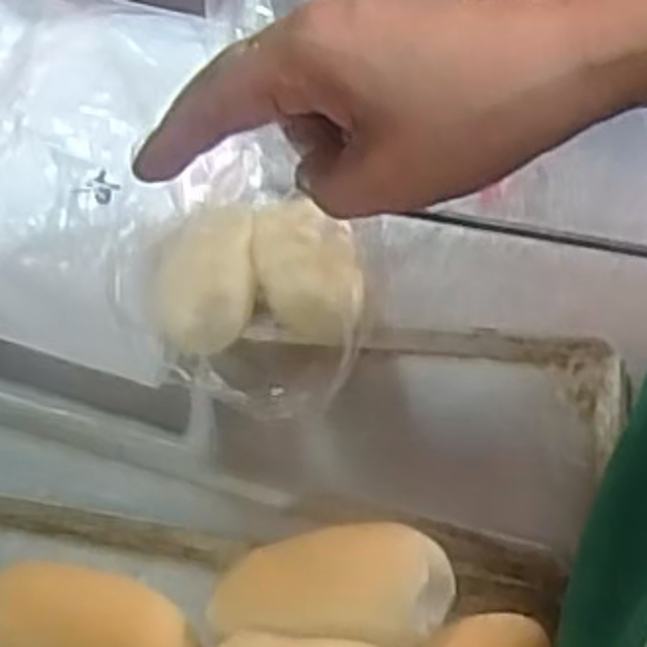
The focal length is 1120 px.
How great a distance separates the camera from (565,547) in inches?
16.97

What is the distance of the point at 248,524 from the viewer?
1.449 ft

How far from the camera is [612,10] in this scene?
0.971 ft

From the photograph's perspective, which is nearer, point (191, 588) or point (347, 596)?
point (347, 596)

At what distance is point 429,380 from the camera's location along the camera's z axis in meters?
0.460

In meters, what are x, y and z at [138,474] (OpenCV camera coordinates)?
(-0.072, 0.059, 0.450)

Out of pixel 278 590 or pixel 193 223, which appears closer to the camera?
pixel 278 590

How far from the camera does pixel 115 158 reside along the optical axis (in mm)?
469

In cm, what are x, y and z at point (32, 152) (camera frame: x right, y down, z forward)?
(-12.3, -7.3, 47.3)

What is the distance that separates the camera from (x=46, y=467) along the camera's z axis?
0.454 m

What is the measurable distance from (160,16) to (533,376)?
0.789ft

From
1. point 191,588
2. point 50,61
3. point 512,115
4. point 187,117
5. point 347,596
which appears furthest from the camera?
point 50,61

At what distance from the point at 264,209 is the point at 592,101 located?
17.6 centimetres

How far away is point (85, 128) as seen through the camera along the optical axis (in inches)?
18.76

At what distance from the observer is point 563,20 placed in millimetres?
298

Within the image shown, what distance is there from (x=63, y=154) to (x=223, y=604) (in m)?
0.196

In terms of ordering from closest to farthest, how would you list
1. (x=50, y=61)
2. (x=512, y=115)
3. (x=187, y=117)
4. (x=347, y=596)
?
(x=512, y=115) < (x=187, y=117) < (x=347, y=596) < (x=50, y=61)

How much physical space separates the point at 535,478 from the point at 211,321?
0.143 metres

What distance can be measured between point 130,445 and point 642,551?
238mm

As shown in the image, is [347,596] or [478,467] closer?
[347,596]

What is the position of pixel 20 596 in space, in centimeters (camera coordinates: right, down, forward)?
(-10.7, 9.6, 41.2)

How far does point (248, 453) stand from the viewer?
45.7 cm

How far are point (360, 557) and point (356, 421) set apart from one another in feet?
0.249
